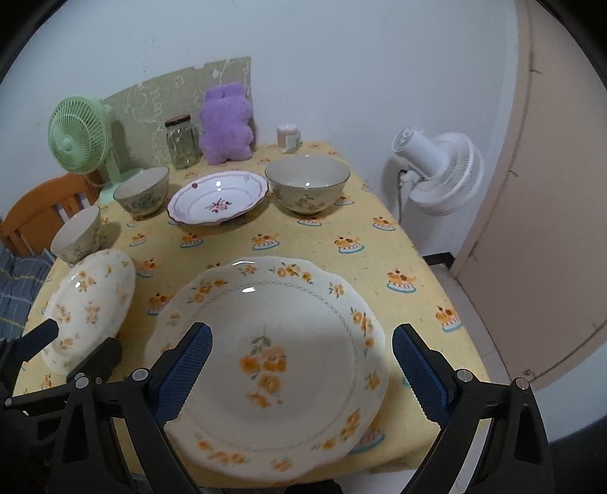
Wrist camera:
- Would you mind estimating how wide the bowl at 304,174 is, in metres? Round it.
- Looks like 0.10 m.
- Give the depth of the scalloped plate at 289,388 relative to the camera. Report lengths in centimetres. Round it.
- It's 18 cm away.
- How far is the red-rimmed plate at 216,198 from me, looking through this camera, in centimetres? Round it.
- The camera is 40 cm from the red-rimmed plate at 216,198.
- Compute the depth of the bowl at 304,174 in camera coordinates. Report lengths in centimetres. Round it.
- It's roughly 38 cm from the lens.
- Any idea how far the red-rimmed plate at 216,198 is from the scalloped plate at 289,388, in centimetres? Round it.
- That's roughly 35 cm.
